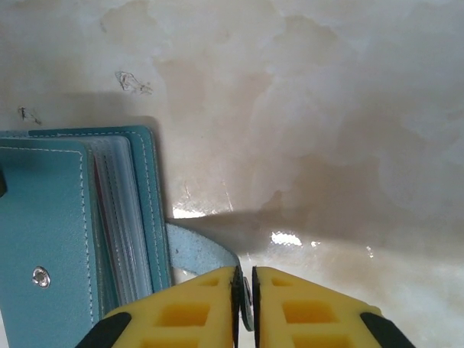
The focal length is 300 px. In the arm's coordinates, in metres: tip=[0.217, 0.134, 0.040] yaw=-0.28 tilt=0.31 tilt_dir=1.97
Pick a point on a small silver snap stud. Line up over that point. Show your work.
Small silver snap stud: pixel (41, 279)
Spot straight below the gripper: (261, 235)
Gap right in the image ≈ -0.080 m
Gap up in the image ≈ -0.011 m
Image right, in the arm's axes = (cos(yaw), sin(yaw)) = (cos(-0.28), sin(-0.28)) = (0.961, -0.276)
Image up, in the arm's axes = (-sin(yaw), cos(yaw)) = (0.276, 0.961)
Move = gap right · image right + gap up · image up = -0.080 · (0.961, -0.276) + (-0.011) · (0.276, 0.961) = (-0.080, 0.012) m
New position = tip + move = (0.217, 0.134) + (-0.080, 0.012) = (0.137, 0.146) m
Distance to move = √((-0.080)² + 0.012²) = 0.081 m
Lined up before the move (within 0.02 m)? 0.081 ≥ 0.02, so no
